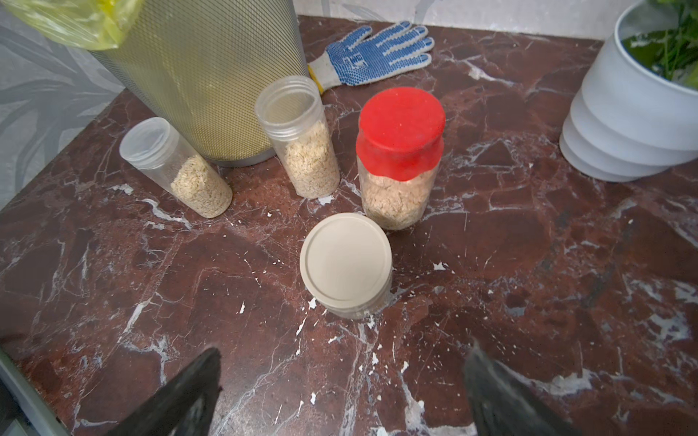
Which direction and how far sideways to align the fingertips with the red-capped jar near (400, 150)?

right 4 centimetres

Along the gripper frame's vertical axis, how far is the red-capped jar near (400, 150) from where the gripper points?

up 5 centimetres

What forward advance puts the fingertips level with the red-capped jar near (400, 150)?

12 centimetres

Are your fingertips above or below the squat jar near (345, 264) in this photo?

below

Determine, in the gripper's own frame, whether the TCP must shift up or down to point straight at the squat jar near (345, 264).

down

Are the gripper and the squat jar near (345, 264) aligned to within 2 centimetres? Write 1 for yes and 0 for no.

0

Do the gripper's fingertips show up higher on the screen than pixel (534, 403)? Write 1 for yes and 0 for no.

1

